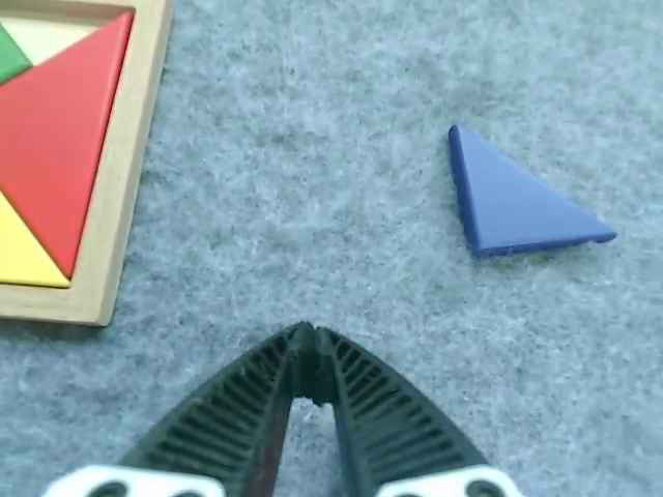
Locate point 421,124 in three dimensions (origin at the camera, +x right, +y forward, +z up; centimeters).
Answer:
(2.8, 17.0, 4.5)

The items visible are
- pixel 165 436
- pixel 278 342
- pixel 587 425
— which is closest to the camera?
pixel 165 436

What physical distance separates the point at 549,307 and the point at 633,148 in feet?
0.232

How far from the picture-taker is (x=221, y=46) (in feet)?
0.567

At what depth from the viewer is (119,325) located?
144 millimetres

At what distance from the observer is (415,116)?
0.560 feet

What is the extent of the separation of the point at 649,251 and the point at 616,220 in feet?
0.049

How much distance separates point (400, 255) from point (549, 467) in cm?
7.8

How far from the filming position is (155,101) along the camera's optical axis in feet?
0.542

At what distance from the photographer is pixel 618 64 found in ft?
0.600

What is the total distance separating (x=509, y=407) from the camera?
0.145 meters

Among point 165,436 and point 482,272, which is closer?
point 165,436

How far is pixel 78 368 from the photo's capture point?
0.139 meters

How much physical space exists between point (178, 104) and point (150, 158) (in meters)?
0.023

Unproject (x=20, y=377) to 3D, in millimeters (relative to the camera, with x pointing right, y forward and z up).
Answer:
(-95, 138, -38)

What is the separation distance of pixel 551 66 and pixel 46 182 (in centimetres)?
18.2

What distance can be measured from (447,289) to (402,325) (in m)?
0.019

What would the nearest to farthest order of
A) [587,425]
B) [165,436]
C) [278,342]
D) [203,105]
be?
[165,436]
[278,342]
[587,425]
[203,105]

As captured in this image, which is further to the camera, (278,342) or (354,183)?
(354,183)

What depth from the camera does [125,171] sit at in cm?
14.8

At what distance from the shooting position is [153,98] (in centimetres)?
16.2

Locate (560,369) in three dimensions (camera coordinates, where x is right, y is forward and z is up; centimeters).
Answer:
(6.9, 15.0, -3.8)

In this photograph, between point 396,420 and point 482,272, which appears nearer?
point 396,420
